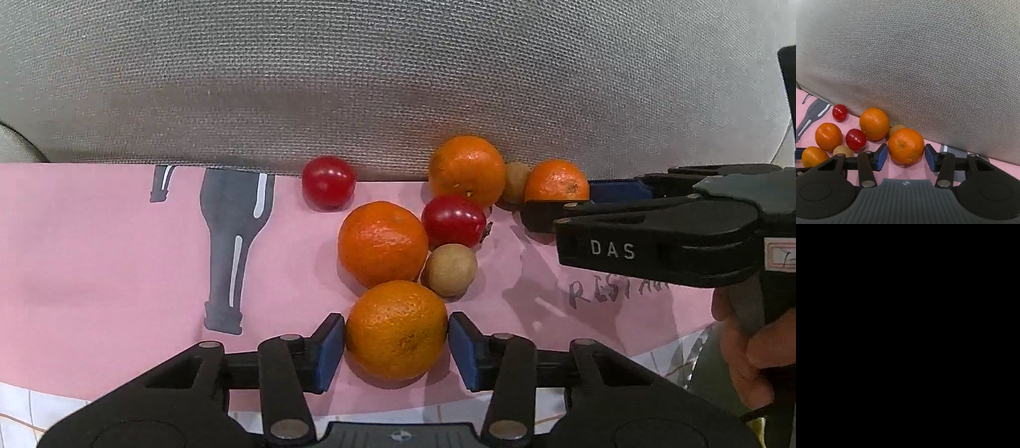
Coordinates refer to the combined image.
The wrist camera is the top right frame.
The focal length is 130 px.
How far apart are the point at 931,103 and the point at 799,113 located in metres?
0.24

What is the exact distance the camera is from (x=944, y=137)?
0.481ft

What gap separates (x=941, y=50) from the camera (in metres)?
0.10

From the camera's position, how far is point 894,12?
0.299 ft

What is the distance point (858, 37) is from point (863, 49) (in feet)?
0.05

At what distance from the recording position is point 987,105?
4.14 inches

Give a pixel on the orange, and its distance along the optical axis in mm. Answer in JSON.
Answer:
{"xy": [906, 145], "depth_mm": 118}

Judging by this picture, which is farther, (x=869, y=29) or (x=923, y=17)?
(x=869, y=29)

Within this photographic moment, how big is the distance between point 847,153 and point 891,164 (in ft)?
0.19

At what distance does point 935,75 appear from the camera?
11.1 centimetres

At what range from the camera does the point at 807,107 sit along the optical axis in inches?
7.78

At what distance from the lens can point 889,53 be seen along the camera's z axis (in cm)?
11.5

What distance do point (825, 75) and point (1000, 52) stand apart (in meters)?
0.22

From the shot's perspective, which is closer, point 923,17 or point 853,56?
point 923,17

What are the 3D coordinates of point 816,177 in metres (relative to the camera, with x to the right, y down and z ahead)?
(-0.051, 0.036, 0.051)

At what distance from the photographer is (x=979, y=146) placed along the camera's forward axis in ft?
0.44

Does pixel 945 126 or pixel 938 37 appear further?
pixel 945 126

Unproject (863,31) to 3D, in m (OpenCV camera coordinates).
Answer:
(-0.047, -0.085, 0.111)
